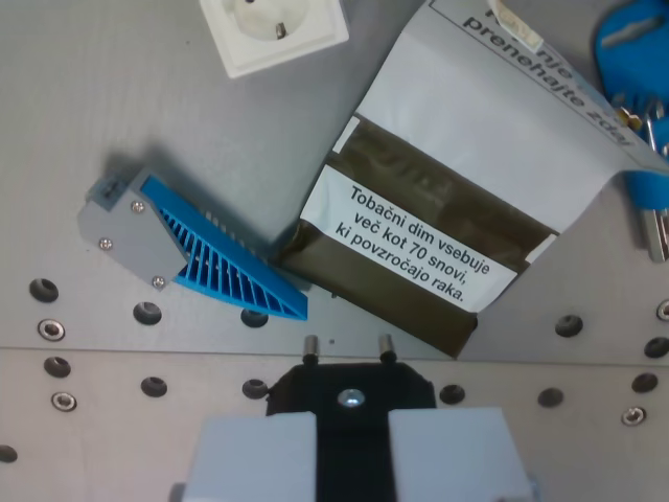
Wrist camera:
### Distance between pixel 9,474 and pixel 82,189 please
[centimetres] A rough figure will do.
about 25 cm

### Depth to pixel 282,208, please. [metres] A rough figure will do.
about 0.39 m

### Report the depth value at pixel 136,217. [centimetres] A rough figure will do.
about 35 cm

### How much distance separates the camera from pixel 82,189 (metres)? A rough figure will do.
about 0.38 m

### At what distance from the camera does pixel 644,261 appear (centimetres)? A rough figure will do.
about 41 cm

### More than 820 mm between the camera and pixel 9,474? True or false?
false

